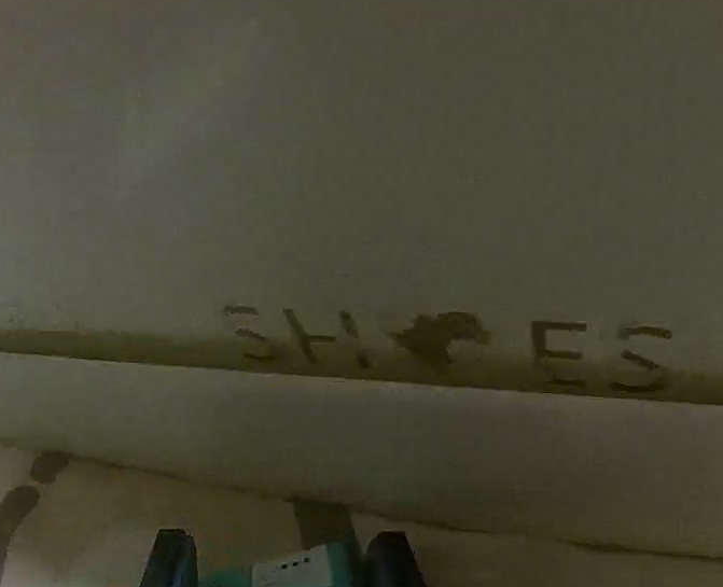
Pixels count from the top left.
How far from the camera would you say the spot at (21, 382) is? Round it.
The spot at (21, 382) is at a depth of 13 centimetres.

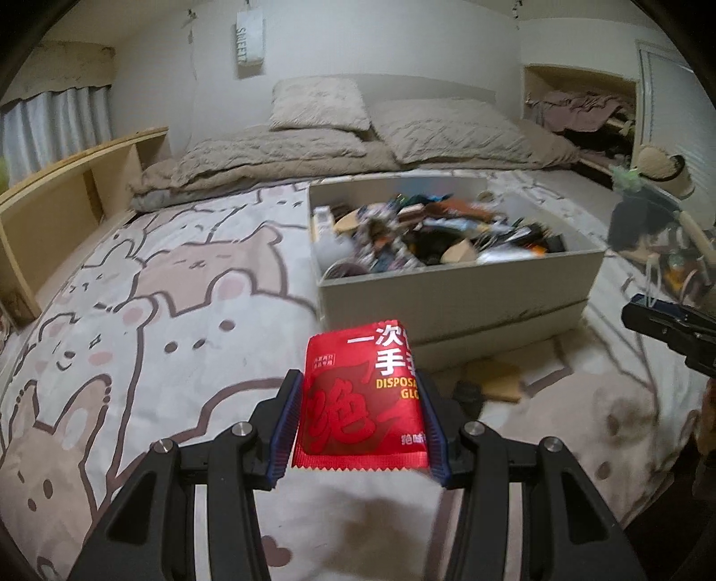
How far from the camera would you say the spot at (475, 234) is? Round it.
The spot at (475, 234) is at a depth of 26 centimetres.

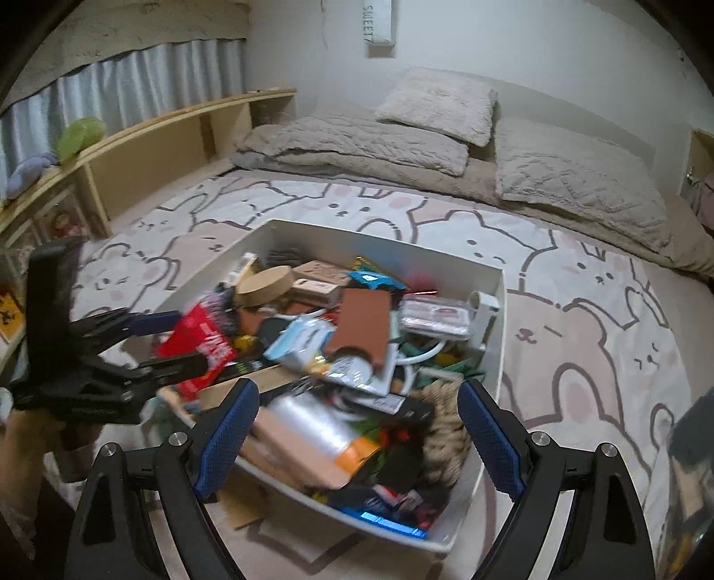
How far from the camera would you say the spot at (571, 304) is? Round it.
The spot at (571, 304) is at a depth of 37 centimetres.

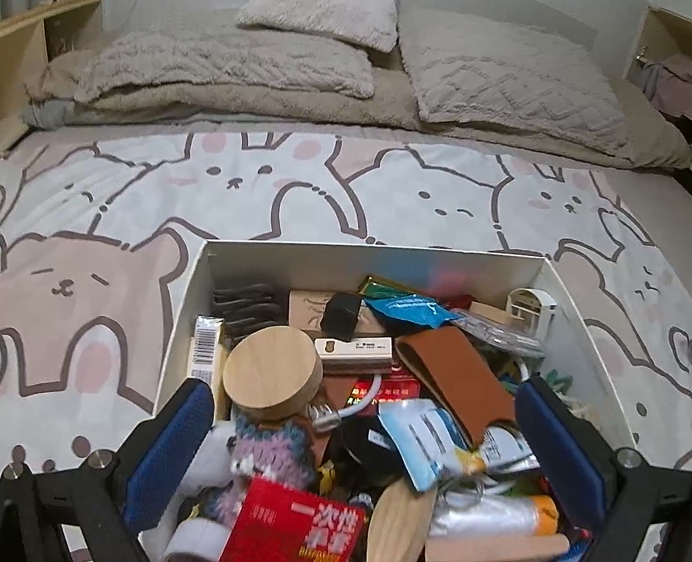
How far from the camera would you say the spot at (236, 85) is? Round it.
The spot at (236, 85) is at a depth of 63 centimetres.

